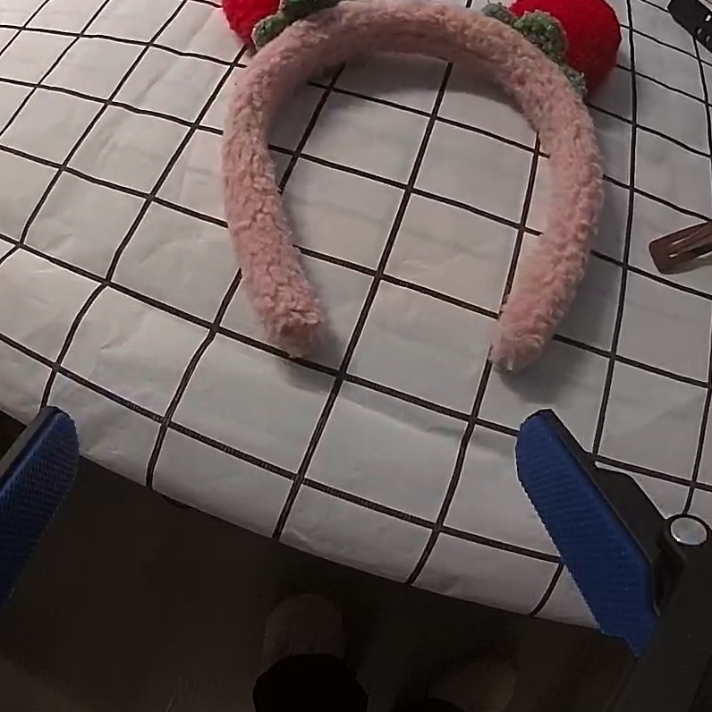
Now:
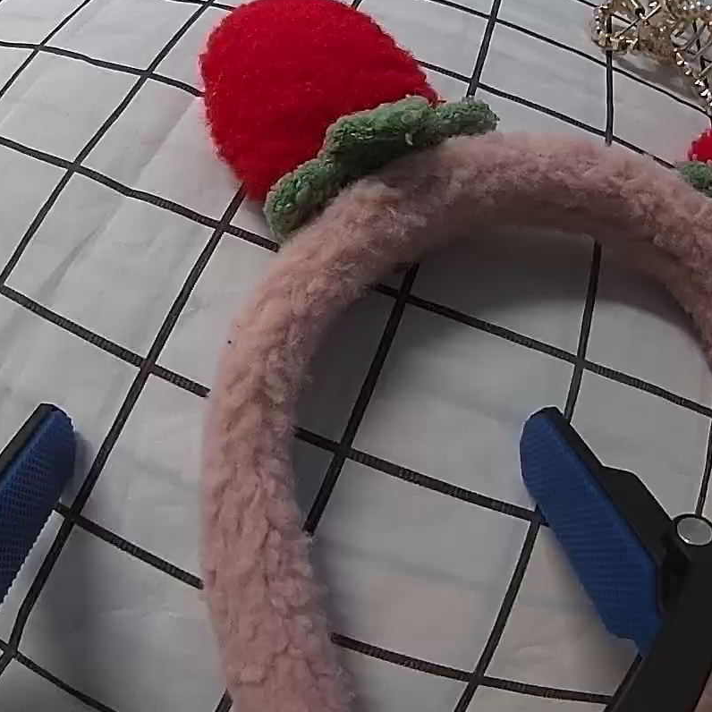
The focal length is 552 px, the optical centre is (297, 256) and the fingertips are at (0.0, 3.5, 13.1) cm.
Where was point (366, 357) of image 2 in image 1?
[309, 113]
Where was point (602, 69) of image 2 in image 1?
out of view
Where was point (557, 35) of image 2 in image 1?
out of view
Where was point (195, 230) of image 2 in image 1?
[219, 67]
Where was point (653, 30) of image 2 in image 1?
out of view
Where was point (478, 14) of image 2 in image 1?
out of view
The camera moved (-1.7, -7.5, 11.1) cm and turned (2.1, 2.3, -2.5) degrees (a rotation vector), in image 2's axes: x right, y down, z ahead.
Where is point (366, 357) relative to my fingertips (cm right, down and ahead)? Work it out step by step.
In image 1: (309, 113)
Lens distortion: small
Corrected for the turn = (309, 113) rotated by (-2.1, -2.3, 2.5) degrees = (293, 135)
Shift in y = 135 - 357 = -222 px
Pixels from centre = 135 - 256 = -121 px
Depth = (focal length * move down - pixels from centre * move ahead) / shift = (552 * (-7.5) - (-121) * 11.1) / (-222) = (-4140 - (-1343.1)) / (-222) = -2796.9 / (-222) = 12.6 cm
Right of the camera = (x - centre x) * depth / focal length = (366 - 297) * 12.6 / 552 = 1.6 cm
Down from the camera = (y - centre y) * depth / focal length = (357 - 256) * 12.6 / 552 = 2.3 cm
From the fingertips = (right, down, depth) - fingertips = (1.6, 2.3, 12.6) - (0.0, 3.5, 13.1) = (1.6, -1.2, -0.5) cm
Between the fingers? maybe
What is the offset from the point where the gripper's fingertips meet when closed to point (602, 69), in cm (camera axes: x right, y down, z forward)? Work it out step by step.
In image 1: out of view, so can't triangulate
Depth by eye ≈ 16.9 cm
Right of the camera ≈ 11.0 cm
Down from the camera ≈ -6.8 cm
From the fingertips = (right, down, depth) - fingertips = (11.0, -6.8, 16.9) - (0.0, 3.5, 13.1) = (11.0, -10.3, 3.8) cm
Between the fingers? no
